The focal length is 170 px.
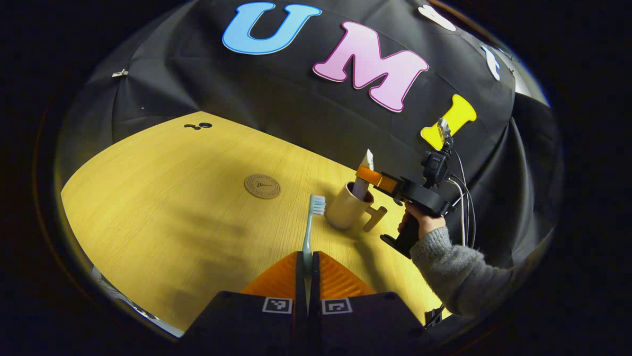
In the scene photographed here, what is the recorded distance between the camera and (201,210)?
0.844ft

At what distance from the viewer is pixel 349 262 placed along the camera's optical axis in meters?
0.292

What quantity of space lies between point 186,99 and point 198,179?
51.6 centimetres

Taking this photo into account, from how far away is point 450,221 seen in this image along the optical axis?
1.927 ft

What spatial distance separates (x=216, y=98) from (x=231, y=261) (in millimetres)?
663

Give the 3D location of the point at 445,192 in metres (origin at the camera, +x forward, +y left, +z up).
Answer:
(0.716, -0.700, -0.083)

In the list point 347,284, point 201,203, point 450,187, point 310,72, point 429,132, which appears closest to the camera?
point 347,284

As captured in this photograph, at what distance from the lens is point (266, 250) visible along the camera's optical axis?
0.836ft

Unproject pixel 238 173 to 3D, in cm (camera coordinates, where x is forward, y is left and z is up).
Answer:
(40.0, 19.8, 1.3)

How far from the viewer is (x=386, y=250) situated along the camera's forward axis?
36.2 cm

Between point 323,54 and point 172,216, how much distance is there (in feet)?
2.059

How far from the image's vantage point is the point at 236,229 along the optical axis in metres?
0.264

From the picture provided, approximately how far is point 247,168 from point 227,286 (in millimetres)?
341

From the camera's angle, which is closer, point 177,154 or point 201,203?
point 201,203

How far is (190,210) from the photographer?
0.802ft

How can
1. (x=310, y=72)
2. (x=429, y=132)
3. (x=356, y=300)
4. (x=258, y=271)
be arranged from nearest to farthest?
(x=356, y=300)
(x=258, y=271)
(x=310, y=72)
(x=429, y=132)

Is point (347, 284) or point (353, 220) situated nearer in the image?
point (347, 284)

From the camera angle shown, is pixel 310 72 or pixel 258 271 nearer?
pixel 258 271

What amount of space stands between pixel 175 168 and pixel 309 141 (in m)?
0.498

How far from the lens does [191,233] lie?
209 mm

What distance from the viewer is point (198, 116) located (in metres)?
0.561

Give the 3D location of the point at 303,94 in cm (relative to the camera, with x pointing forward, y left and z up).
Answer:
(52.1, 3.9, 32.9)

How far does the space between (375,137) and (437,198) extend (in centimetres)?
45.7
